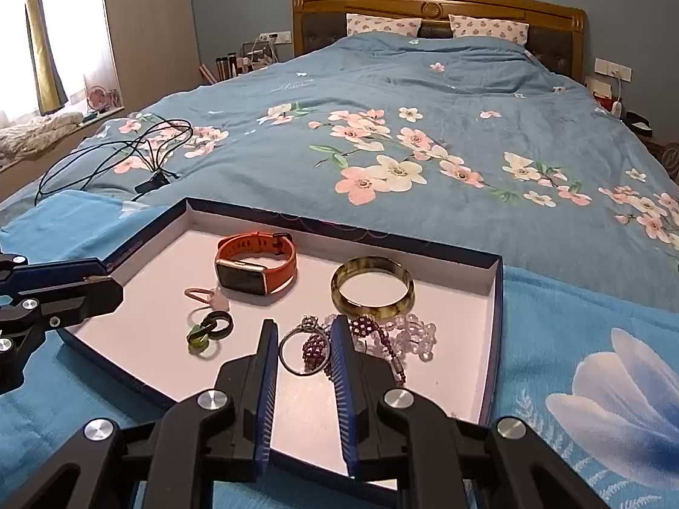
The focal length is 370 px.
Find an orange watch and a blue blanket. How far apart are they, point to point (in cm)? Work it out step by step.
Orange watch: at (238, 275), depth ≈ 27.6 cm
Blue blanket: at (596, 403), depth ≈ 16.2 cm
Offset across the image ≈ 24.7 cm
Depth offset = 27.6 - 16.2 = 11.4 cm
Total distance = √(offset across the image² + depth offset²) = √(24.7² + 11.4²) = 27.2 cm
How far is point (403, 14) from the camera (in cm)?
179.0
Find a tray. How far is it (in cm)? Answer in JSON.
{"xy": [137, 343], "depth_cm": 24.8}
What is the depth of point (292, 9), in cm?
216.4
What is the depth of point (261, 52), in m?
2.372
